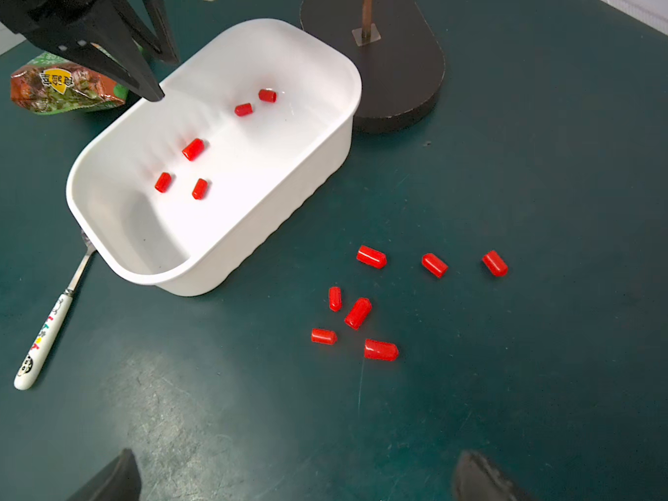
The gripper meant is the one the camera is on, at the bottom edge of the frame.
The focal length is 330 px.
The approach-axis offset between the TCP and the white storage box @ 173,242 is 25 centimetres.
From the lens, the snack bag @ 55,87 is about 35 centimetres away.
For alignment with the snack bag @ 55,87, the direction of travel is left.
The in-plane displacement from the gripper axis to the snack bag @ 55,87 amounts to 25 centimetres left and 11 centimetres up.
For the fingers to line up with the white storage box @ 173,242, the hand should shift 12 centimetres left.
